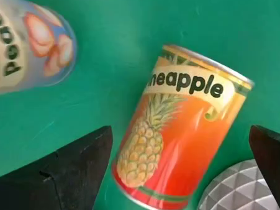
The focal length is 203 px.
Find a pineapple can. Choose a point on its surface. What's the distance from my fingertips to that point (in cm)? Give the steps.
Where the fingertips would meet: pixel (185, 135), depth ~ 10.9 cm
Pineapple can: pixel (180, 140), depth ~ 10.5 cm
Forward = object depth - fingertip depth = 10.5 - 10.9 = -0.4 cm
Right of the fingertips ~ -0.3 cm
Down from the fingertips ~ 0.2 cm
Distance = sqrt(forward**2 + right**2 + down**2) = sqrt((-0.4)**2 + (-0.3)**2 + 0.2**2) = 0.5 cm
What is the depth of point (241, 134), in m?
0.187
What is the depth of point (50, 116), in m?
0.192
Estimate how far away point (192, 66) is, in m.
0.100
